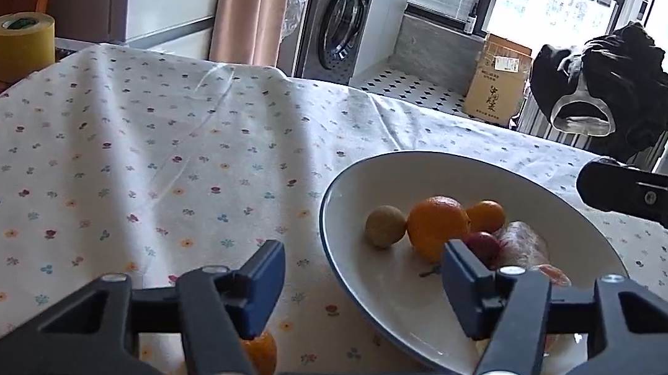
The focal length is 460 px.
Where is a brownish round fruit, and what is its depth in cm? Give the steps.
Position in the image: (386, 228)
Edges: (366, 238), (403, 214)
Apparent size = √((403 - 366)² + (238 - 214)²) = 44 px
True size ≈ 2.7 cm
Distance from the camera = focal length · true size / apparent size = 460 · 2.7 / 44 = 28.2 cm
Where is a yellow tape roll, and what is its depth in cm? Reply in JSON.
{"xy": [20, 38], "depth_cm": 34.2}
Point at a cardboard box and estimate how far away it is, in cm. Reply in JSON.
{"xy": [497, 85], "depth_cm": 241.9}
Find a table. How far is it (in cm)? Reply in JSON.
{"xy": [78, 160], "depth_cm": 28.1}
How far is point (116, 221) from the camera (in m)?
0.237
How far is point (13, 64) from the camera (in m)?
0.346
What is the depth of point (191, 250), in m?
0.250
